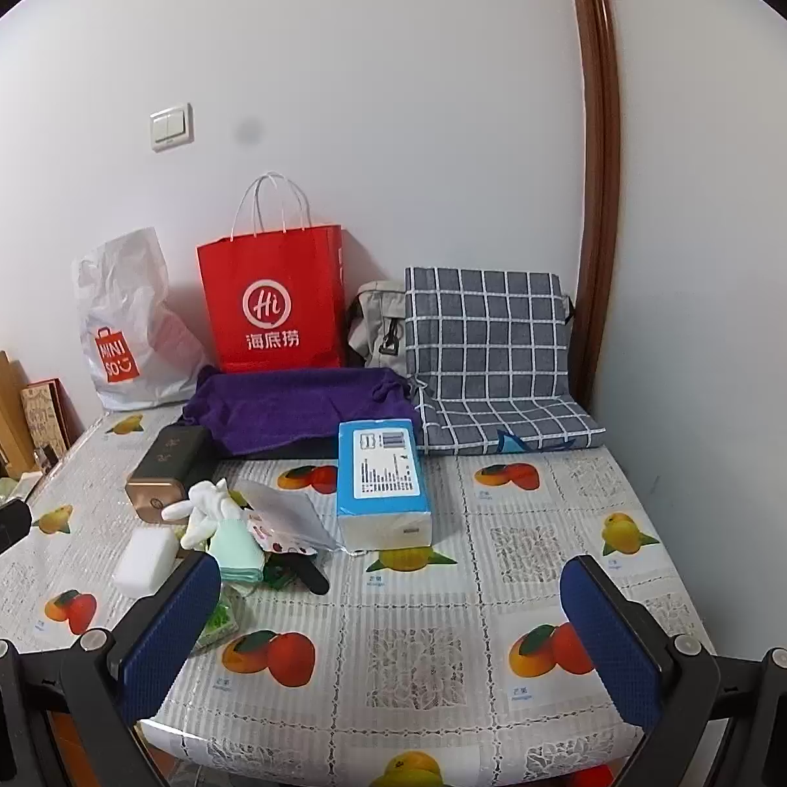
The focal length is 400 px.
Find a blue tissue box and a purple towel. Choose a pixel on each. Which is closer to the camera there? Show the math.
Blue tissue box: at (381, 480), depth ≈ 40.4 cm
Purple towel: at (302, 405), depth ≈ 64.2 cm
Compare the depths: 40.4 < 64.2
Closer: blue tissue box
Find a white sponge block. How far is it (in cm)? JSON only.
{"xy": [146, 560], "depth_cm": 34.1}
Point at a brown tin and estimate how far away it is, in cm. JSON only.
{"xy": [166, 470], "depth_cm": 41.3}
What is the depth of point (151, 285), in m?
0.54
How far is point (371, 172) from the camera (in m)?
0.60
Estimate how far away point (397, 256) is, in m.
0.70
